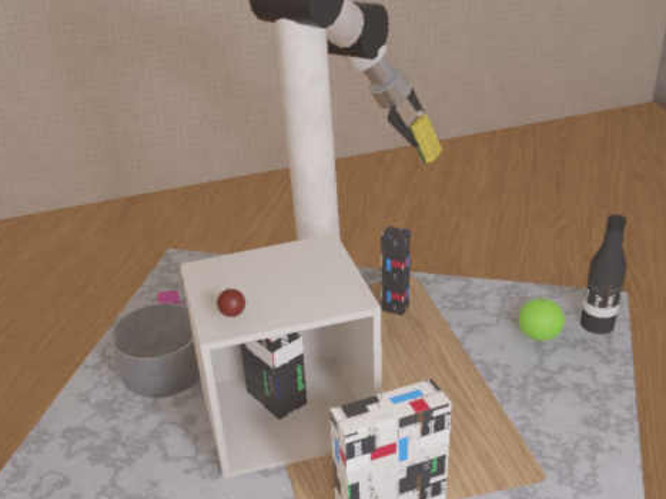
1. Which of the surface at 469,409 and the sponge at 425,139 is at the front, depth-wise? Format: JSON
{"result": "surface at 469,409"}
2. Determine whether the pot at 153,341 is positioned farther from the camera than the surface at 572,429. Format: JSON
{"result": true}
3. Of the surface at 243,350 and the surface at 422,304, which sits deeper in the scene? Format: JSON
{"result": "surface at 422,304"}
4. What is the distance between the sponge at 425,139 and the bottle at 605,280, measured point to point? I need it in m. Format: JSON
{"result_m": 0.46}
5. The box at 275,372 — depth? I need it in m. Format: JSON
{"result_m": 1.27}
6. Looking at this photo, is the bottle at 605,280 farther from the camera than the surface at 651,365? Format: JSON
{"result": false}
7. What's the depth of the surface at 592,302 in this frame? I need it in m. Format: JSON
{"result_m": 1.49}
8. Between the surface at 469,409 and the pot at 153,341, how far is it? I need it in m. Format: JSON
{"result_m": 0.62}
